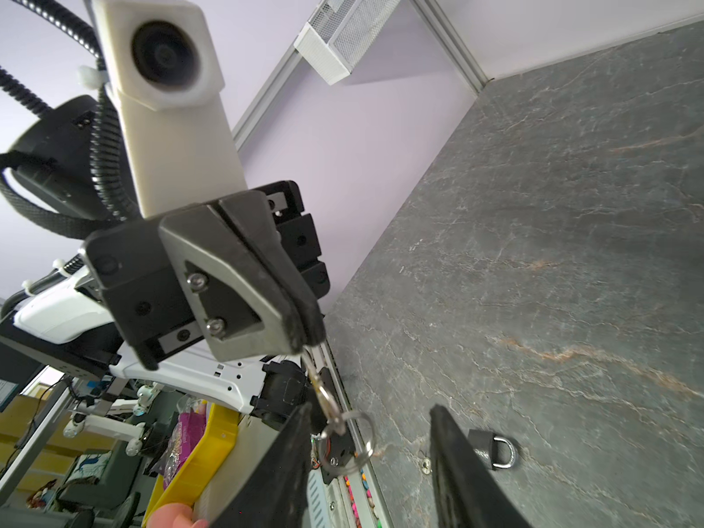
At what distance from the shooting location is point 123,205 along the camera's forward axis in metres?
0.151

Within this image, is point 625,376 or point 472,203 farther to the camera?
point 472,203

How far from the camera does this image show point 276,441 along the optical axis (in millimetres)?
80

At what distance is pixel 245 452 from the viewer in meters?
0.730

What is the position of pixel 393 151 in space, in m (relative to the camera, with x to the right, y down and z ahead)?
(0.110, -0.274, 0.753)

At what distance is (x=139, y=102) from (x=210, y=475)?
3.032 ft

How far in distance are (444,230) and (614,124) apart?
10.97 inches

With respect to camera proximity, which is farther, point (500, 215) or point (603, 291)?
point (500, 215)

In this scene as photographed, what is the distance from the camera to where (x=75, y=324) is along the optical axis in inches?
13.27

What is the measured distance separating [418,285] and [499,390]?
0.755 feet

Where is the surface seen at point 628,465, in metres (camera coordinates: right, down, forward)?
(0.217, 0.148, 0.224)

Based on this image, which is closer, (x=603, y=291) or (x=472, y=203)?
(x=603, y=291)

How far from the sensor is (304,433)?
8.8 cm

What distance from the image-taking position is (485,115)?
2.104ft

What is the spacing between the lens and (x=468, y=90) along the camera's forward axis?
2.495 ft

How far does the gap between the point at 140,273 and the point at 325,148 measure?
0.636 m

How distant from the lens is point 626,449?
0.229 m

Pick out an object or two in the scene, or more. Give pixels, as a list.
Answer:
- small silver key (329, 404)
